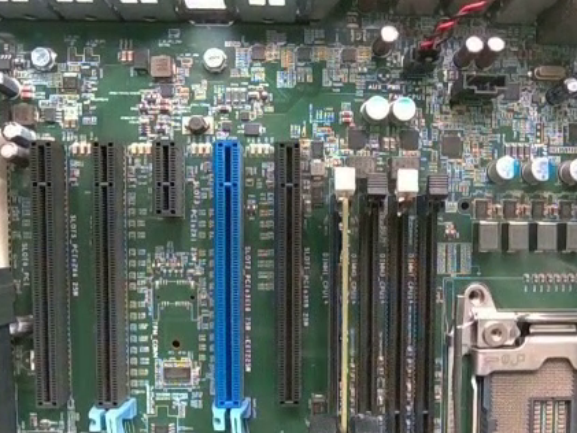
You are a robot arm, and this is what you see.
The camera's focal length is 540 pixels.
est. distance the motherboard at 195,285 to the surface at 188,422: 1.9 in
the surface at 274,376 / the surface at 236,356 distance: 0.7 in
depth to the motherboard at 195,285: 7.5 in
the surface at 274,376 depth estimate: 7.4 in
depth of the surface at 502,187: 7.5 in
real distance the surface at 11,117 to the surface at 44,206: 1.3 in
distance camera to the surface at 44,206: 7.3 in
